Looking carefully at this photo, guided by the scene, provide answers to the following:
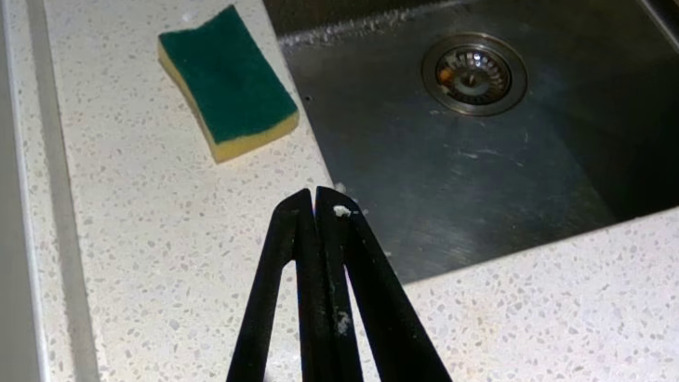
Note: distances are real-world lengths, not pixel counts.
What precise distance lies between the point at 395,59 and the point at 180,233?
1.457ft

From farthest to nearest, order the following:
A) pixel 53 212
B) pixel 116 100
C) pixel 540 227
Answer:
pixel 540 227, pixel 116 100, pixel 53 212

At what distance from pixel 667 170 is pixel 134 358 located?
23.01 inches

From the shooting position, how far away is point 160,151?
388mm

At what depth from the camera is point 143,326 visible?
0.329m

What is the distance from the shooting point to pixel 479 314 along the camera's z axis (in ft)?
1.105

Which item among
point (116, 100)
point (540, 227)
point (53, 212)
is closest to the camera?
point (53, 212)

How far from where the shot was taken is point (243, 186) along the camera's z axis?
0.380 meters

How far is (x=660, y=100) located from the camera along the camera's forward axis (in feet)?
2.365

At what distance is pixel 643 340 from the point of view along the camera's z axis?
337 mm

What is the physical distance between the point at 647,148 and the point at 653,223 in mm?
340

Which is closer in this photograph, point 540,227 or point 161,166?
point 161,166

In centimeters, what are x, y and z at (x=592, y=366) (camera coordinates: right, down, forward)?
(13.0, 9.2, 32.6)

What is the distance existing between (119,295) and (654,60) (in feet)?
2.197

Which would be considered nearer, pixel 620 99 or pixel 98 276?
pixel 98 276

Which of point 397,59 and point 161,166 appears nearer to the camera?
point 161,166

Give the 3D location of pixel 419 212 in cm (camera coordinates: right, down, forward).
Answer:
(8.0, 2.3, 64.0)

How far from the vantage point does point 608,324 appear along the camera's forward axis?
0.339m

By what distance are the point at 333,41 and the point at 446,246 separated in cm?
28.6

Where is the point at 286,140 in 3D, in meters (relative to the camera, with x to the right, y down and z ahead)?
(-0.036, -0.032, 0.398)

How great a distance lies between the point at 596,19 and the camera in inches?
30.74

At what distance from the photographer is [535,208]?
2.118ft

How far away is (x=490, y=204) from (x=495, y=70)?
0.582 feet
